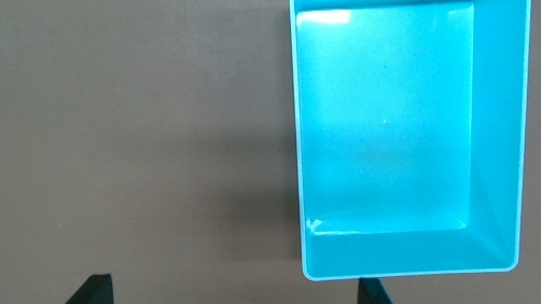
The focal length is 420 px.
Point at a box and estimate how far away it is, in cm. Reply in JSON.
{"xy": [501, 114], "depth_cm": 46.8}
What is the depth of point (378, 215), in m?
0.555
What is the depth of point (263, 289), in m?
0.578
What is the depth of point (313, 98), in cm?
53.2
